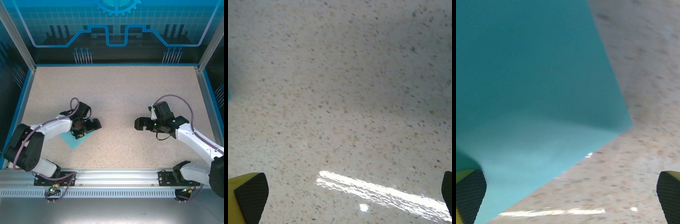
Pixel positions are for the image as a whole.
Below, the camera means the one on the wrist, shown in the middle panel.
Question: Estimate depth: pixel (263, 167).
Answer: Roughly 9.8 inches

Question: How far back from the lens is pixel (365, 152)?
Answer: Roughly 7.1 inches

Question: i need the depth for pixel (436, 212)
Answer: Roughly 5.9 inches

